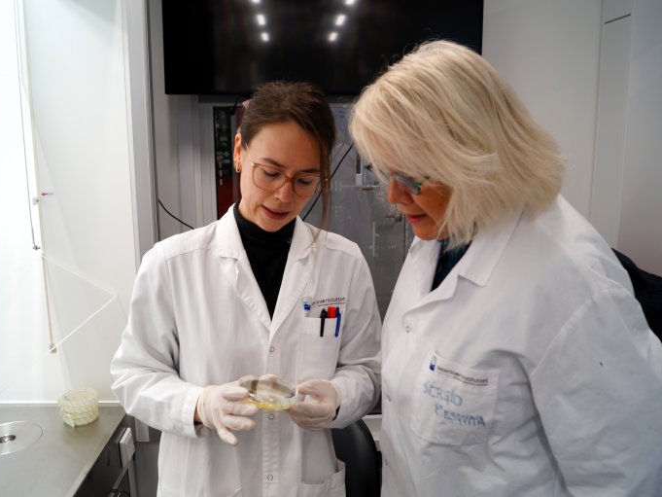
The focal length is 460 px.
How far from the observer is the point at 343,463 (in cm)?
124

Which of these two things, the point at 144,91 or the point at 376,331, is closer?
the point at 376,331

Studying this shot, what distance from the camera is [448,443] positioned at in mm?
919

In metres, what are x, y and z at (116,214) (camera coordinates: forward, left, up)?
(1.76, 0.82, 0.13)

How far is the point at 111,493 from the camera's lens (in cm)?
164

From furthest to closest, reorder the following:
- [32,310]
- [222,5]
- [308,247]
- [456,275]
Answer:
[222,5]
[32,310]
[308,247]
[456,275]

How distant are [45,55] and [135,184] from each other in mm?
532

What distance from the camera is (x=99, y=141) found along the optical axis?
5.64ft

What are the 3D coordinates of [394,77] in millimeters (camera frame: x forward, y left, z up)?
(847, -118, 319)

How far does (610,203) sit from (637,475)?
1809 millimetres

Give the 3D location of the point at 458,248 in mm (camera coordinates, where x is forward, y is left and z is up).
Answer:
(1024, -289, 0)

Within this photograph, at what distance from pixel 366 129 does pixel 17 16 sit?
4.34 ft

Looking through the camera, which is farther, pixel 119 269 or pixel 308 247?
pixel 119 269

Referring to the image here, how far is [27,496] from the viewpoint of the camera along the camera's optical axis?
50.6 inches

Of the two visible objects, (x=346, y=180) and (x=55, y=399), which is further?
(x=346, y=180)

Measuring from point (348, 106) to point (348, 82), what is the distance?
0.65 feet

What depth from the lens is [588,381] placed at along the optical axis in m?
0.77

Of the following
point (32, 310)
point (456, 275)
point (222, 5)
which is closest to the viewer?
point (456, 275)

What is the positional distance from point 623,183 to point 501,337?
1.79 metres

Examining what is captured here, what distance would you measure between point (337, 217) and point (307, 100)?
53.0 inches

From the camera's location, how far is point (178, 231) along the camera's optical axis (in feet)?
7.84

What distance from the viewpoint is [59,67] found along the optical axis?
1.68m

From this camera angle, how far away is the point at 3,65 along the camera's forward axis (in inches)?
53.3
